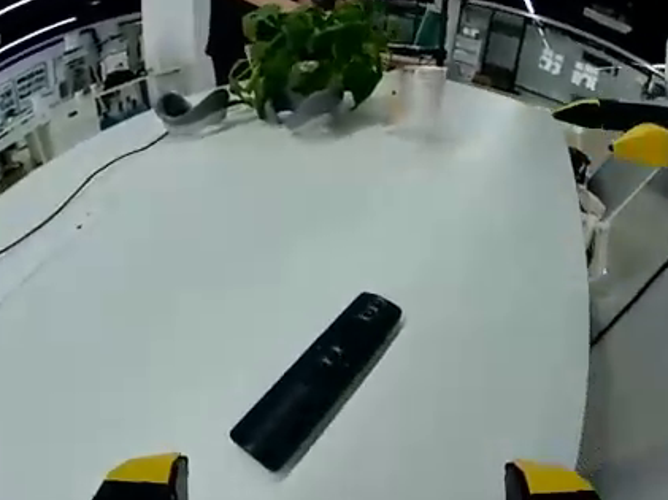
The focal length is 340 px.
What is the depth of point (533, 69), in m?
4.140
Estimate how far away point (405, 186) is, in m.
0.424
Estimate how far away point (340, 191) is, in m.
0.404
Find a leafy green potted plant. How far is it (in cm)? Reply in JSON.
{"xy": [311, 54], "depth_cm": 51.2}
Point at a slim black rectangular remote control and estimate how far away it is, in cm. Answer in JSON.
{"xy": [283, 419], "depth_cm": 18.8}
